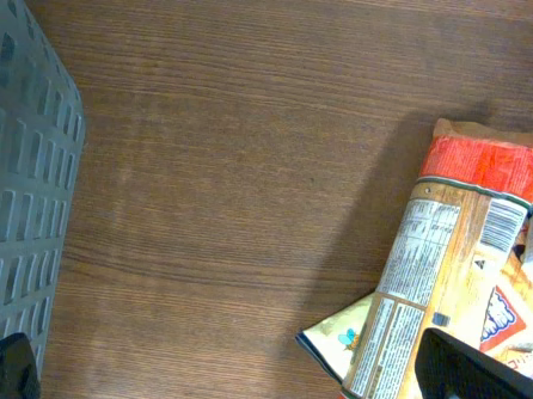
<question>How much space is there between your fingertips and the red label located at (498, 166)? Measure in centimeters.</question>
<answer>29.4 cm</answer>
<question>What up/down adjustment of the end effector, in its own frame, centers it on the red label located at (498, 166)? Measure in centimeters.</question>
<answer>down by 2.3 cm</answer>
